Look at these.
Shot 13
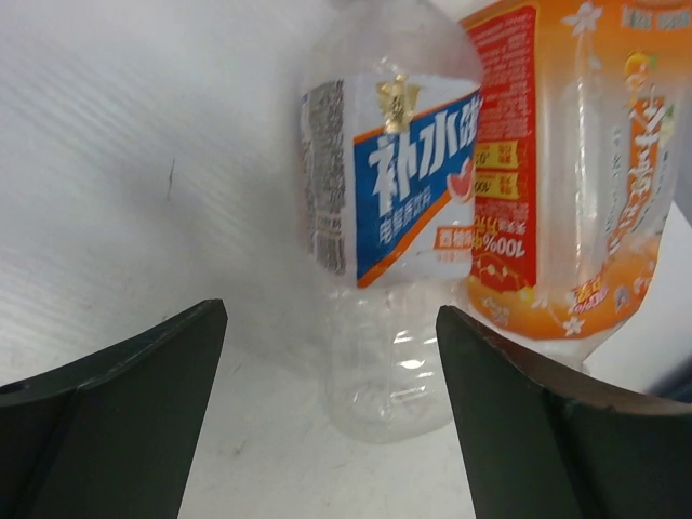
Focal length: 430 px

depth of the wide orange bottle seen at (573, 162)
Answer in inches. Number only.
6.2

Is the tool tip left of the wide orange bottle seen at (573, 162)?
yes

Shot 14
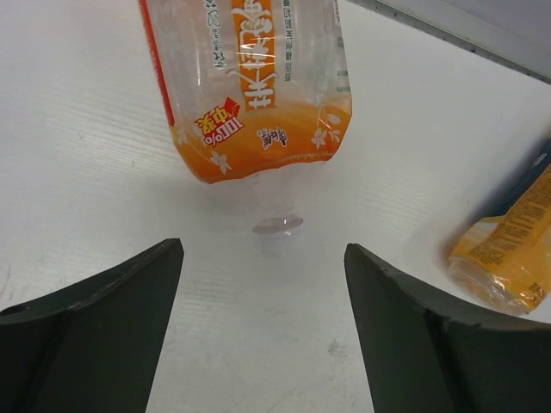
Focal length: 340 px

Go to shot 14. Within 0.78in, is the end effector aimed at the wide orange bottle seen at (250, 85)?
no

